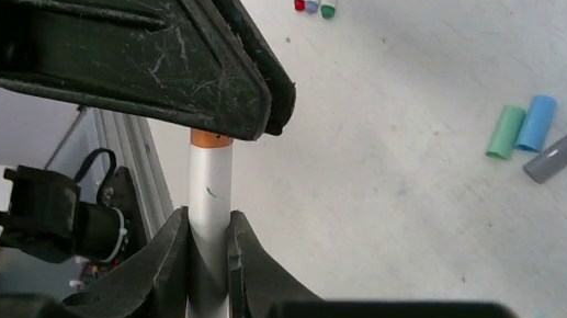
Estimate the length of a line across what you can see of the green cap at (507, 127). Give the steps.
Real size ≈ 3.2 cm
Endpoints: (497, 157), (515, 106)
Size in pixels = √((515 - 497)² + (157 - 106)²) = 54 px
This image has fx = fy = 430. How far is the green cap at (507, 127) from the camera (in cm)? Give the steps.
Distance from the camera = focal length · real size / size in pixels = 430 · 3.2 / 54 = 25.5 cm
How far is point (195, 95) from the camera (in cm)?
10.8
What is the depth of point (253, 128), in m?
0.10
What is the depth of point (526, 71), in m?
0.25
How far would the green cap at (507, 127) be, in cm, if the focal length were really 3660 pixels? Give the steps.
Distance from the camera = focal length · real size / size in pixels = 3660 · 3.2 / 54 = 216.9 cm
